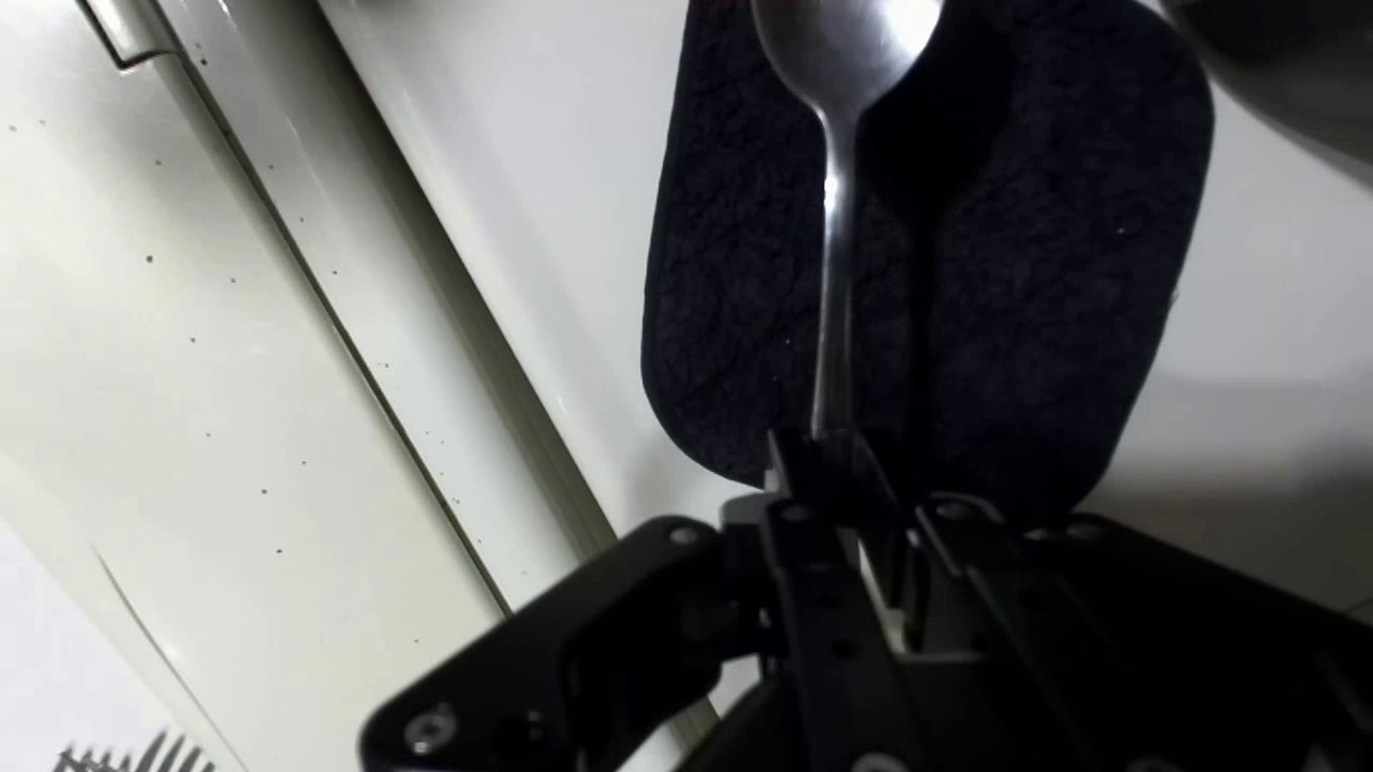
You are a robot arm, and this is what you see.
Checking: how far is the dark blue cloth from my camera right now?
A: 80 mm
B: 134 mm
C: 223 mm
C
